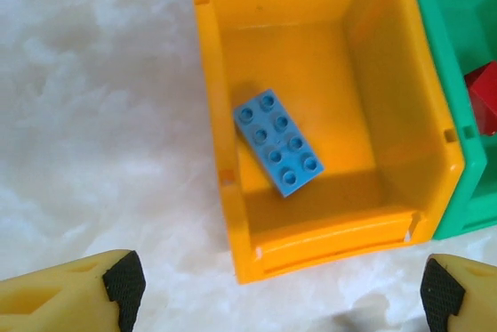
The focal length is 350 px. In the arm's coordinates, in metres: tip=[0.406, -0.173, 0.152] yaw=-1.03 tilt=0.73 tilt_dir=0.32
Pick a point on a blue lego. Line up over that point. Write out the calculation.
Blue lego: pixel (277, 141)
Going straight down, the gripper lands at: (248, 251)
Offset right in the picture ≈ 0.020 m
Offset up in the picture ≈ 0.064 m
Picture right, in the arm's axes = (cos(yaw), sin(yaw)) = (cos(-1.03), sin(-1.03)) = (0.515, -0.857)
Picture up, in the arm's axes = (-sin(yaw), cos(yaw)) = (0.857, 0.515)
Move = offset right · picture right + offset up · picture up = 0.020 · (0.515, -0.857) + 0.064 · (0.857, 0.515) = (0.065, 0.016) m
Target = tip + move = (0.406, -0.173) + (0.065, 0.016) = (0.471, -0.157) m
Distance to move = √(0.065² + 0.016²) = 0.067 m
Lined up before the move (within 0.02 m)? 0.067 ≥ 0.02, so no
